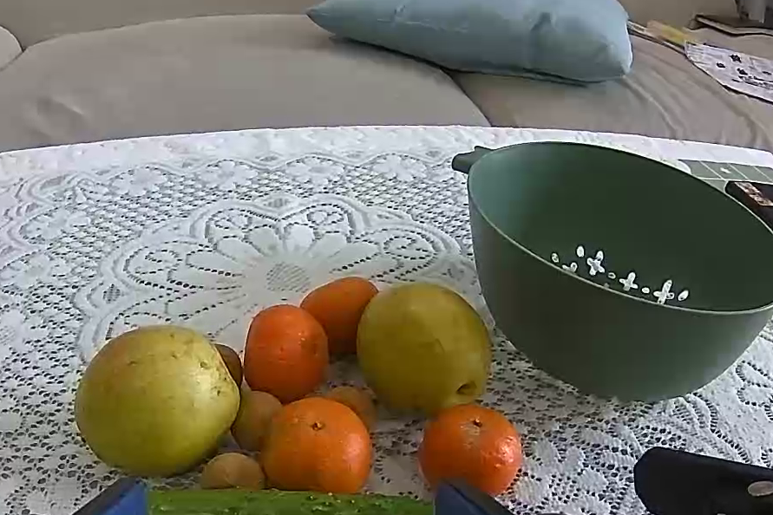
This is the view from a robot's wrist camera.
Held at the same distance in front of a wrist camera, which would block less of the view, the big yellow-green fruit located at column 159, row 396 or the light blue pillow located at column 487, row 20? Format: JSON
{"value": "the big yellow-green fruit"}
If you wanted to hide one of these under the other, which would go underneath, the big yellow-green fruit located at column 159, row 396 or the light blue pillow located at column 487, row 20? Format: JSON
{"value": "the big yellow-green fruit"}
